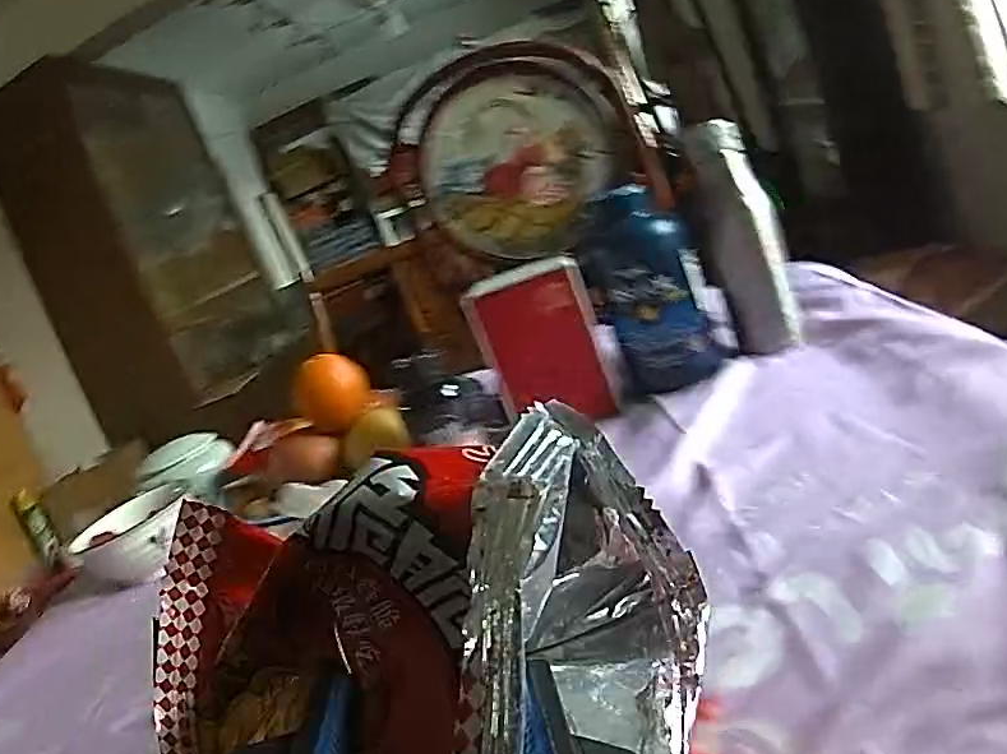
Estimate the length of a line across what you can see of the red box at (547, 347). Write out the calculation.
True span ≈ 9.4 cm
Edge pixels: (492, 366), (596, 331)
Span in the image = √((596 - 492)² + (366 - 331)²) = 110 px
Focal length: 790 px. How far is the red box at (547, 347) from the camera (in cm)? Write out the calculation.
Depth = focal length × true span / span in the image = 790 × 9.4 / 110 = 67.5 cm
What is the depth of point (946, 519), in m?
0.335
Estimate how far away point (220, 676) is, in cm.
14.4
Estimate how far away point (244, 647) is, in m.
0.142
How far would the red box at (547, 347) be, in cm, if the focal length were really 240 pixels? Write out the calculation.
Depth = focal length × true span / span in the image = 240 × 9.4 / 110 = 20.5 cm
